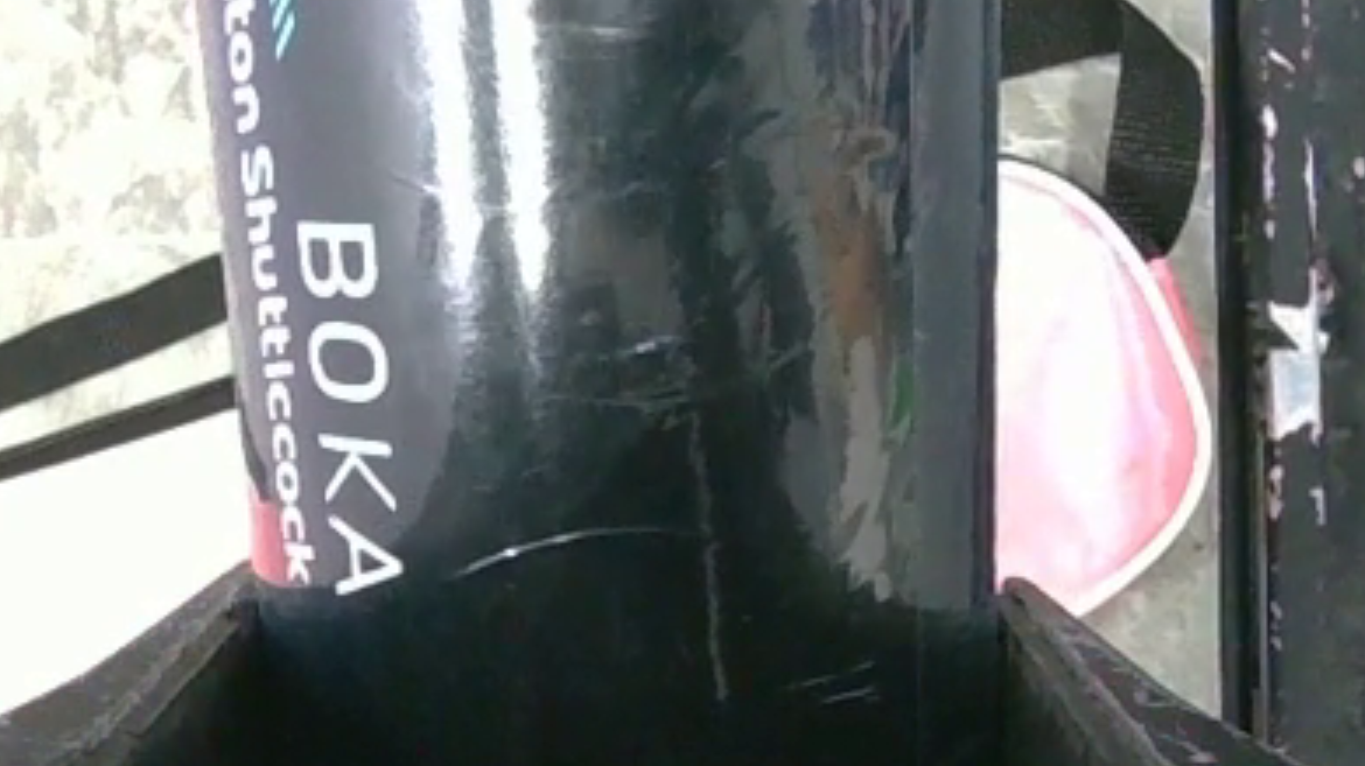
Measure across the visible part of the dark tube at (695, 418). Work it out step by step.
Physical size ≈ 5.6 cm
Edge pixels: (246, 420), (988, 418)
Size in pixels = √((988 - 246)² + (420 - 418)²) = 742 px
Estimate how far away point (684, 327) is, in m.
0.100
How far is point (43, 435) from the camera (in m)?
0.387
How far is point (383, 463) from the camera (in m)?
0.105
